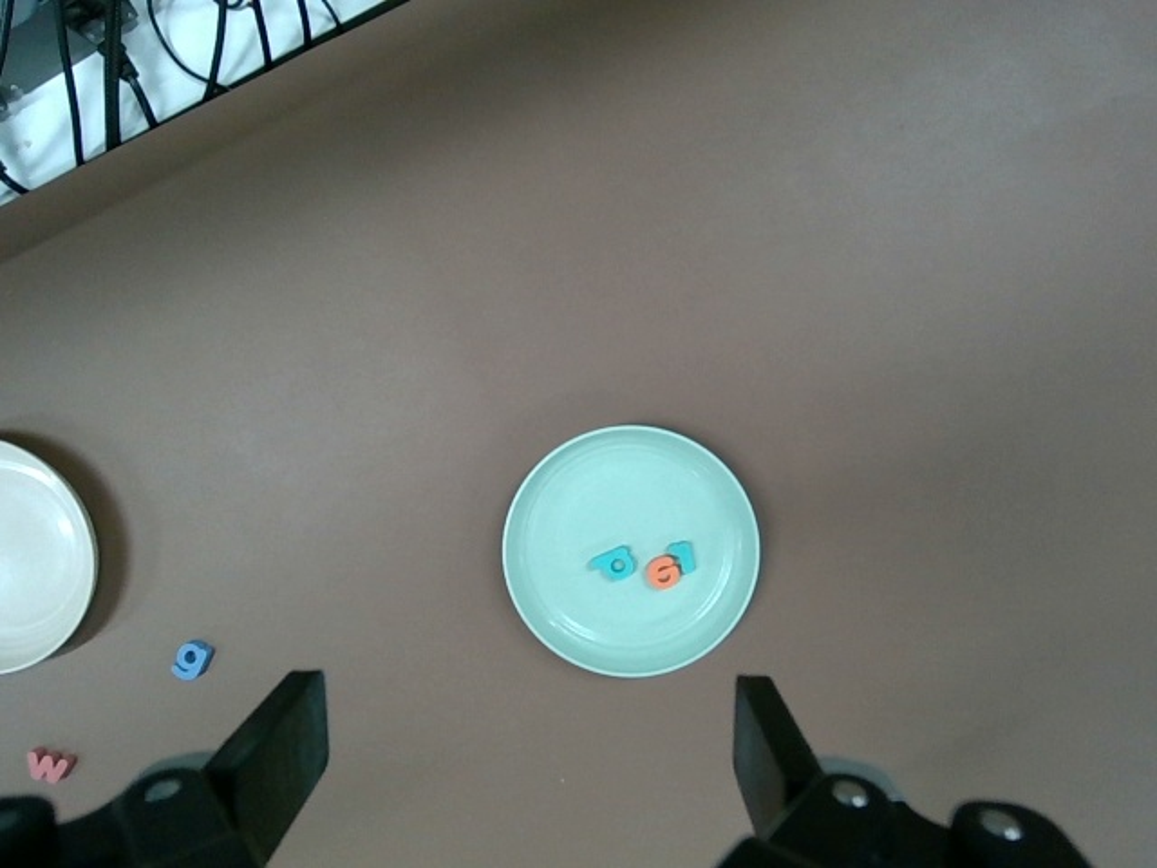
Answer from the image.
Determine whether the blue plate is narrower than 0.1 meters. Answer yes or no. No.
